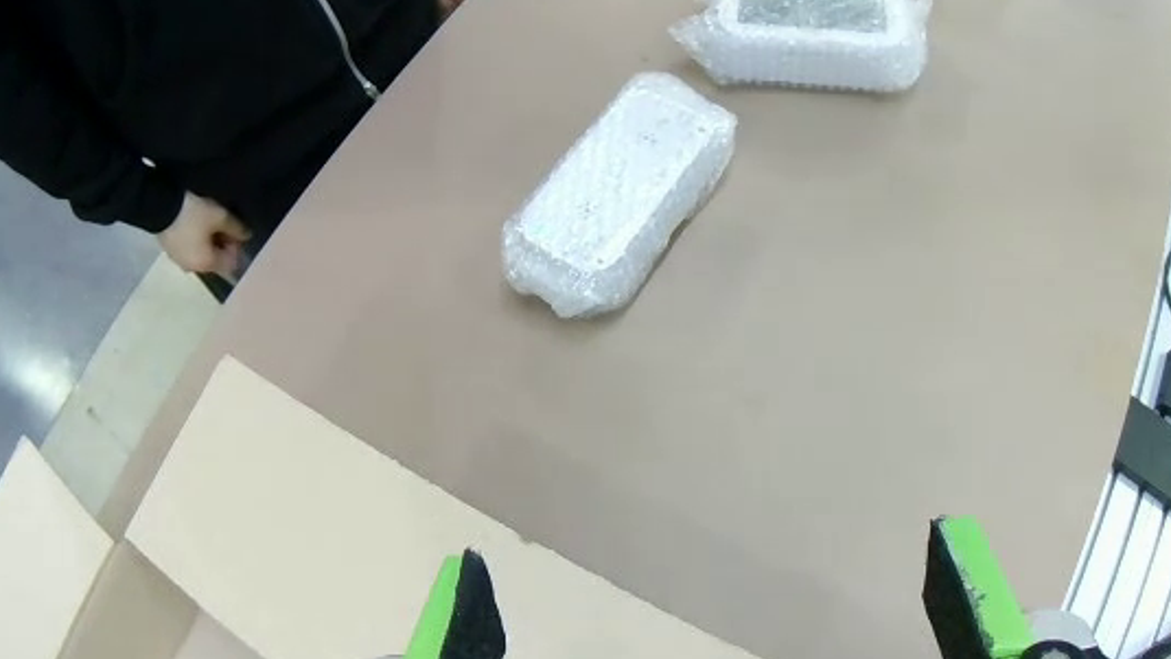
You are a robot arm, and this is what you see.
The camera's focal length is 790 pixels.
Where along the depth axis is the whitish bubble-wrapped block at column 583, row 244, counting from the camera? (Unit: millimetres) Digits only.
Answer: 469
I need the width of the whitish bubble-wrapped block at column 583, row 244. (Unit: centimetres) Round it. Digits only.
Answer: 8
